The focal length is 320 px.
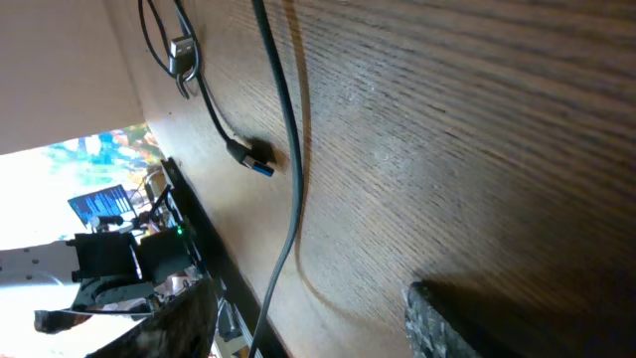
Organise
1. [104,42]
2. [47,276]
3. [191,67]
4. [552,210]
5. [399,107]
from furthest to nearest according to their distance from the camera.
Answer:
[104,42], [47,276], [191,67], [399,107], [552,210]

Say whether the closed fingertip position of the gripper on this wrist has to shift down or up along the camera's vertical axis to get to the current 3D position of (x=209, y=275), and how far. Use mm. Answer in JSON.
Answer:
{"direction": "down", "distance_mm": 84}

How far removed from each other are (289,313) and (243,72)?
172mm

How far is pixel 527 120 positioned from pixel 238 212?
0.767 feet

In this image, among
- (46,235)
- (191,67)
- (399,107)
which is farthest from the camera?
(46,235)

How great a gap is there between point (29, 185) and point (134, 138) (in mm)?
667

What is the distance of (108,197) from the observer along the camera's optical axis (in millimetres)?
2081

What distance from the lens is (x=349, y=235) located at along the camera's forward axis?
12.1 cm

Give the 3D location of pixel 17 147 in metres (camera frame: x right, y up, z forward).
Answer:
(-0.692, 0.071, 0.742)

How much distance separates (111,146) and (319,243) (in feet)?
7.88

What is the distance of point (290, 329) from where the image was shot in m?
0.25

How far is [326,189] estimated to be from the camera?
0.12m

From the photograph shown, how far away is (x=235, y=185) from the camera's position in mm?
246

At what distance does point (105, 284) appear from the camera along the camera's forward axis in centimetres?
37.4

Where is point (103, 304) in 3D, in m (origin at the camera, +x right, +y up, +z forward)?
(-0.257, -0.154, 0.389)

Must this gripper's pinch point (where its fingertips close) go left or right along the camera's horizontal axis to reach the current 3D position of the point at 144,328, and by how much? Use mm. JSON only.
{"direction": "left", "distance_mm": 34}

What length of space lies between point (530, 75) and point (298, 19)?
7.3cm

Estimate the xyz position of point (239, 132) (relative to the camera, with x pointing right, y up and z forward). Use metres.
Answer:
(-0.045, 0.027, 0.192)

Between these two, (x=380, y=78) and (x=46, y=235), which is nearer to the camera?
(x=380, y=78)

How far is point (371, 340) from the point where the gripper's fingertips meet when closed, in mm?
58

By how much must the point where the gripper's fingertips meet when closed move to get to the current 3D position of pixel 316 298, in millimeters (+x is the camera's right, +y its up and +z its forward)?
(1, -31, 80)

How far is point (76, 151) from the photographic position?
6.709 feet

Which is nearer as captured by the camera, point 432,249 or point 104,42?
point 432,249

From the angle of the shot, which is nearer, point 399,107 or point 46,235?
point 399,107

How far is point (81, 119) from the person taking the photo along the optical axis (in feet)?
2.55

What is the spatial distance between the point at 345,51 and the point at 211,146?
209 millimetres

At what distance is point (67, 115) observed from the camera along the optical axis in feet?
2.50
